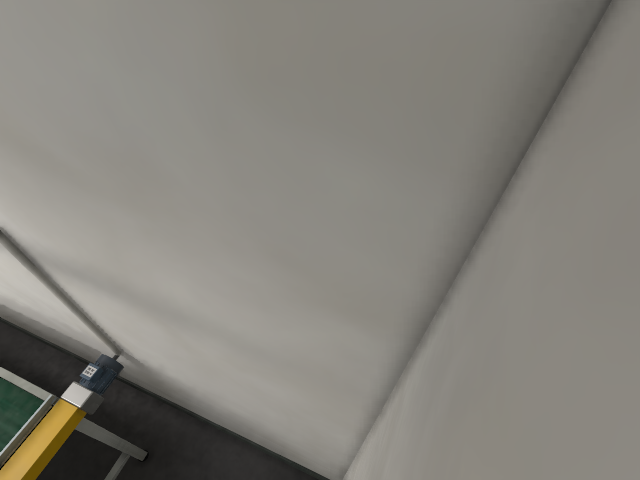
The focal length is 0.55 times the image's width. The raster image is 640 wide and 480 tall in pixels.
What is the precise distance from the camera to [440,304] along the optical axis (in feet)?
1.272

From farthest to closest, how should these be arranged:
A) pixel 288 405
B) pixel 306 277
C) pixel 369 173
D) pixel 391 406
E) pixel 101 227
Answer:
pixel 288 405 > pixel 101 227 > pixel 391 406 > pixel 306 277 > pixel 369 173

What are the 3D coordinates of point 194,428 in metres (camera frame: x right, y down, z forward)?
(-0.645, 0.969, 1.856)

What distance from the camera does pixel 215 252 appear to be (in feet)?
1.645

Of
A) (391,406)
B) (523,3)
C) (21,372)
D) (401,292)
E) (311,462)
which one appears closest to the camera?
(523,3)

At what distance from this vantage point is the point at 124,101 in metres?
0.351

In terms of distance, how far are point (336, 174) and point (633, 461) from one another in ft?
0.874

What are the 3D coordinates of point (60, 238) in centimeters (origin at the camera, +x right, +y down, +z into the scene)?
(-51.0, -0.3, 71.0)

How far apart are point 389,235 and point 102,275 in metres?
0.693

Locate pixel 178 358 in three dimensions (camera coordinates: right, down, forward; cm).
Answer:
(-41.9, 35.1, 107.0)

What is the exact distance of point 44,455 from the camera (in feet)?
3.643

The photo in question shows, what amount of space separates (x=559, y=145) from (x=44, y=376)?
258.7 cm

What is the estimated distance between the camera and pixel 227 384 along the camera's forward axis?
3.495 ft

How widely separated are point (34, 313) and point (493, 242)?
6.092ft

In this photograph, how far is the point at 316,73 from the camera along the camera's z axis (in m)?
0.253

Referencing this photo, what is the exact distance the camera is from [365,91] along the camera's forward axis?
0.814ft

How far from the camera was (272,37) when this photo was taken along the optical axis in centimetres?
24.6

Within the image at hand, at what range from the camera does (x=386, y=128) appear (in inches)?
10.33

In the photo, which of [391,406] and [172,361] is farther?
[172,361]

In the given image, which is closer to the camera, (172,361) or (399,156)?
(399,156)

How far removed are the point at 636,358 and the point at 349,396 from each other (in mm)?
701

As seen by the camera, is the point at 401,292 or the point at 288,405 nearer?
the point at 401,292

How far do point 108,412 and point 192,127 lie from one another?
2102 millimetres
